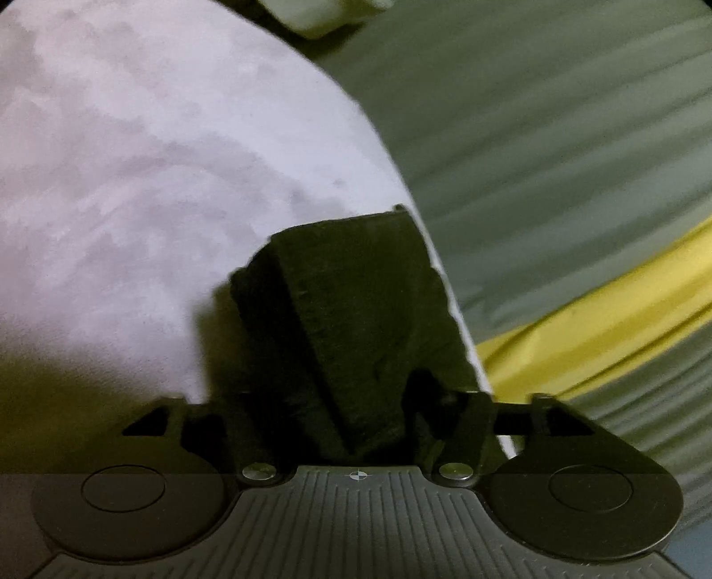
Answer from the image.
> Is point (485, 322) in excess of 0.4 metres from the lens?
yes
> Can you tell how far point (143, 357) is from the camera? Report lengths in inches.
3.7 inches
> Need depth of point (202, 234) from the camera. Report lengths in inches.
5.3 inches
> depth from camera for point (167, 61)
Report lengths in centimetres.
14.9 centimetres
